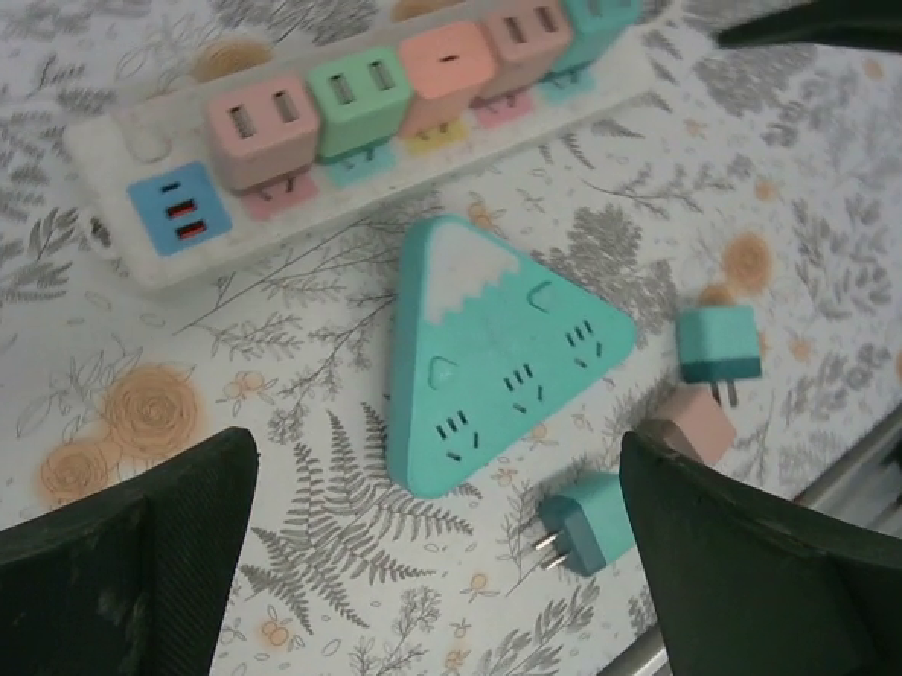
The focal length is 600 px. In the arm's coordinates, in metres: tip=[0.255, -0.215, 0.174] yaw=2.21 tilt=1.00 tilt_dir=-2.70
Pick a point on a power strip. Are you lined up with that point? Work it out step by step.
Power strip: pixel (498, 341)
Where the gripper would land if it went straight down: (343, 435)
Gap right in the image ≈ 0.069 m
Gap up in the image ≈ 0.046 m
Image right, in the arm's axes = (cos(yaw), sin(yaw)) = (cos(2.21), sin(2.21)) = (-0.597, 0.803)
Image up, in the arm's axes = (-sin(yaw), cos(yaw)) = (-0.803, -0.597)
Move = gap right × image right + gap up × image up = 0.069 × (-0.597, 0.803) + 0.046 × (-0.803, -0.597) = (-0.078, 0.028) m
Target = tip + move = (0.255, -0.215) + (-0.078, 0.028) = (0.177, -0.187) m
Distance to move = √((-0.078)² + 0.028²) = 0.083 m
Lined up (within 0.02 m)? 0.083 ≥ 0.02, so no
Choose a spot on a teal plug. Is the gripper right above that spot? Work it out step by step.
Teal plug: pixel (585, 518)
Where the gripper would land if it went straight down: (343, 435)
Gap right in the image ≈ 0.125 m
Gap up in the image ≈ -0.043 m
Image right, in the arm's axes = (cos(yaw), sin(yaw)) = (cos(2.21), sin(2.21)) = (-0.597, 0.803)
Image up, in the arm's axes = (-sin(yaw), cos(yaw)) = (-0.803, -0.597)
Move = gap right × image right + gap up × image up = 0.125 × (-0.597, 0.803) + (-0.043) × (-0.803, -0.597) = (-0.040, 0.126) m
Target = tip + move = (0.255, -0.215) + (-0.040, 0.126) = (0.215, -0.089) m
Distance to move = √((-0.040)² + 0.126²) = 0.132 m
Lined up (within 0.02 m)? 0.132 ≥ 0.02, so no
